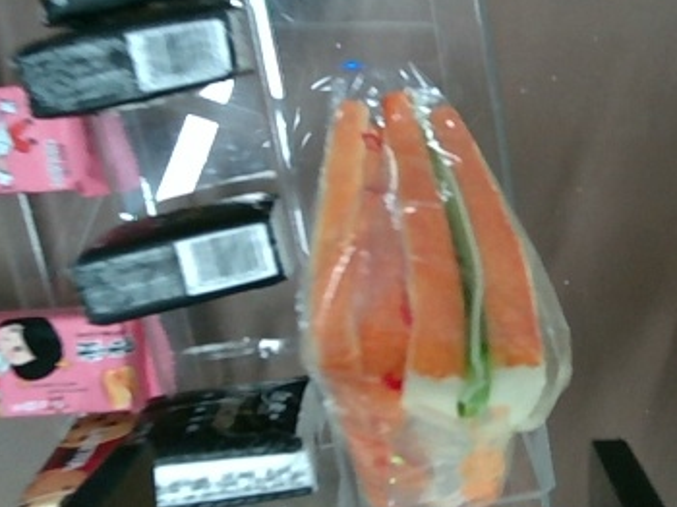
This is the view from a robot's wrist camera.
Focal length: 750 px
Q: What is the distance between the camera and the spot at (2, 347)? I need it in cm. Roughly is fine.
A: 37 centimetres.
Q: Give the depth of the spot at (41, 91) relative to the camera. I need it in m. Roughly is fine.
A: Roughly 0.26 metres.
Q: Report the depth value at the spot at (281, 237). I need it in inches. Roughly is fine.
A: Depth: 11 inches.
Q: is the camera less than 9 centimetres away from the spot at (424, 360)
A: no
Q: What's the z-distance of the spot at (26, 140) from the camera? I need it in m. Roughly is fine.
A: Its depth is about 0.34 metres.
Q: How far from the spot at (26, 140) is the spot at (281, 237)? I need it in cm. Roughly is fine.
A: That's roughly 14 centimetres.
